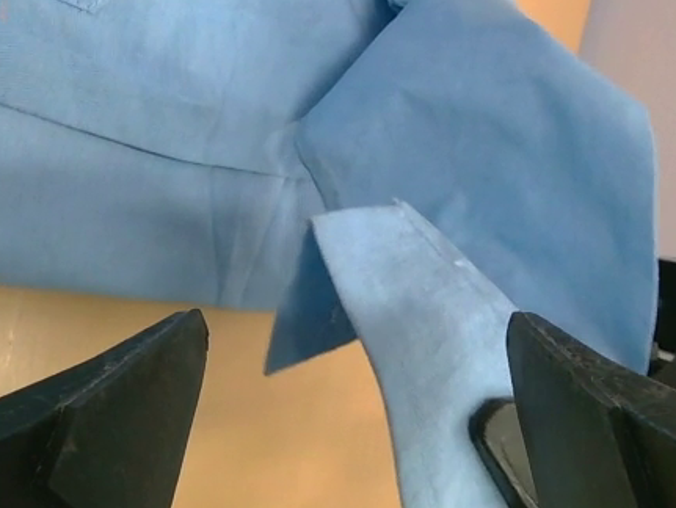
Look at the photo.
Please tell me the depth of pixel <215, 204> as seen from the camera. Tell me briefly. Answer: Looks like 262 mm.
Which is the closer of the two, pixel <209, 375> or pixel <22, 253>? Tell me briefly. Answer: The closer one is pixel <22, 253>.
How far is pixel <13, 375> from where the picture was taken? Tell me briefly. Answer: Somewhere near 208 mm.
